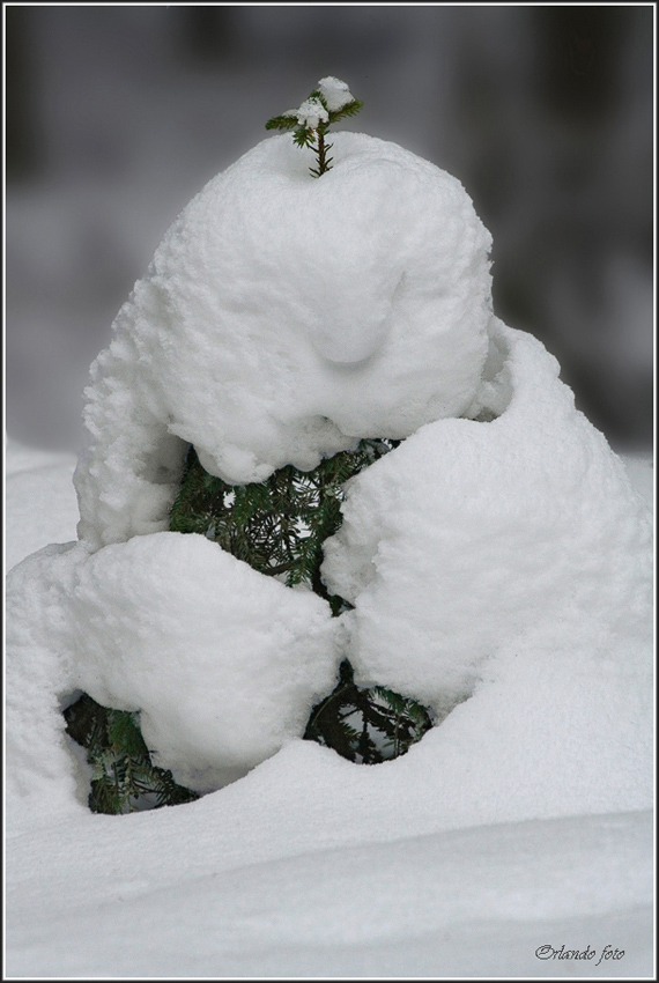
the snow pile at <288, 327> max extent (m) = 0.44
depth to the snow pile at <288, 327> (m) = 1.46
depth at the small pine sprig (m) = 1.48
